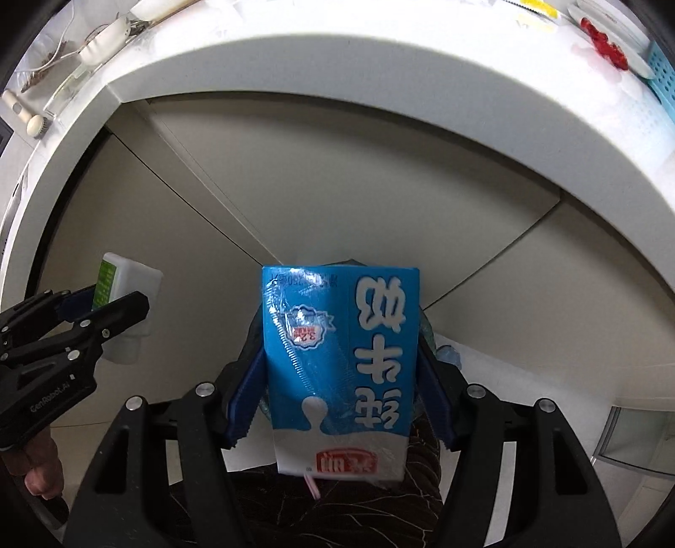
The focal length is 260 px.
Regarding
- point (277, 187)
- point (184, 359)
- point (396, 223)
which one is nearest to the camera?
point (396, 223)

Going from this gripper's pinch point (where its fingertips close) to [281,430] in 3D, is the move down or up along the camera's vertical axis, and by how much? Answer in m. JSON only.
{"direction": "down", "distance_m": 0.031}

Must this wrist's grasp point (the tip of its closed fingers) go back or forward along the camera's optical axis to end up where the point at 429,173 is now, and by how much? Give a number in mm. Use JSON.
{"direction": "forward", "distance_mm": 24}

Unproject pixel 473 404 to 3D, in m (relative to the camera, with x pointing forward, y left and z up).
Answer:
(0.066, -0.040, -0.041)

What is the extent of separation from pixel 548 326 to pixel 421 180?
0.280 metres

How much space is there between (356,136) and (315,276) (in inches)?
4.20

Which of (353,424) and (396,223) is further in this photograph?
(396,223)

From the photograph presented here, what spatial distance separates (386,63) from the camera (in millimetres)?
75

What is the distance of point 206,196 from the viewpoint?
0.402 m

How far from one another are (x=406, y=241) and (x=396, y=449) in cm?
20.9

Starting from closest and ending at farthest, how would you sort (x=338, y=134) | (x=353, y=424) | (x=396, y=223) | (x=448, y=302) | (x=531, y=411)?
(x=531, y=411) < (x=353, y=424) < (x=338, y=134) < (x=396, y=223) < (x=448, y=302)

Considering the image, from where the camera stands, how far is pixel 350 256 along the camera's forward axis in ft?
1.325

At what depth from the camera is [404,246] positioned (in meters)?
0.276

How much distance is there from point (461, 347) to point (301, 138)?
0.792 meters

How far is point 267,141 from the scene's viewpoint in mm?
198

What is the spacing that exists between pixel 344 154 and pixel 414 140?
0.197 ft

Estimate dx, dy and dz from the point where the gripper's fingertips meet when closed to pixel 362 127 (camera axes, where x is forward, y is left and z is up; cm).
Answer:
(1.2, -1.0, 12.7)

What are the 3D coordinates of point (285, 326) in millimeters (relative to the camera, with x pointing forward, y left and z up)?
(98, 23, -20)

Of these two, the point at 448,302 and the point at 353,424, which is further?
the point at 448,302

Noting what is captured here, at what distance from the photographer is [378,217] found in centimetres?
24.6

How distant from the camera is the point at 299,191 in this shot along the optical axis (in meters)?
0.267

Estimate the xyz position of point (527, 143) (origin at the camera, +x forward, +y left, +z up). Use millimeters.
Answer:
(75, -73, 53)

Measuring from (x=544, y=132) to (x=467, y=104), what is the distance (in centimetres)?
3.3

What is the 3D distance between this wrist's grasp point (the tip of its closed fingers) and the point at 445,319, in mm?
439

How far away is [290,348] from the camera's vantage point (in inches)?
3.84

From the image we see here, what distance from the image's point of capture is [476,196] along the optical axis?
0.150 m

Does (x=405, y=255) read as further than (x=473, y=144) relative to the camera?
Yes
